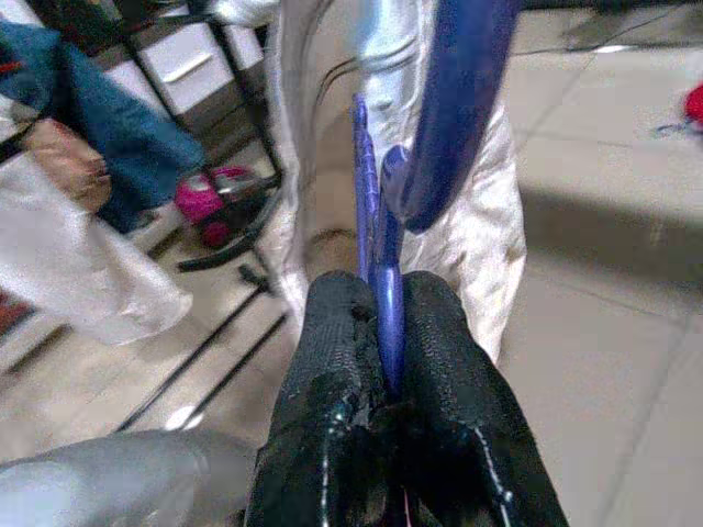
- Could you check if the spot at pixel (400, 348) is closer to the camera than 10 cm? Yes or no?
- Yes
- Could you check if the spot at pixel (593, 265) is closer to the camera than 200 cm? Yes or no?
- Yes
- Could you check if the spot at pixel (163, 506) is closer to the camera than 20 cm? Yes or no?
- No
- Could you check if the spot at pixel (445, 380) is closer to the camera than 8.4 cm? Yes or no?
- Yes
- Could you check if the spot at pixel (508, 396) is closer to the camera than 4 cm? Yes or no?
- No
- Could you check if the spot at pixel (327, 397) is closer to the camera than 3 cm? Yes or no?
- No
